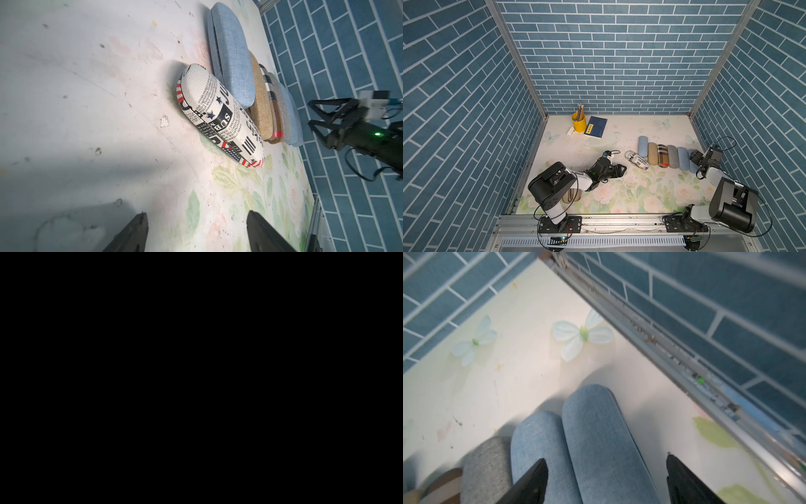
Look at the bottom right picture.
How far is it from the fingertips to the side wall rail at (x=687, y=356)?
20.5 centimeters
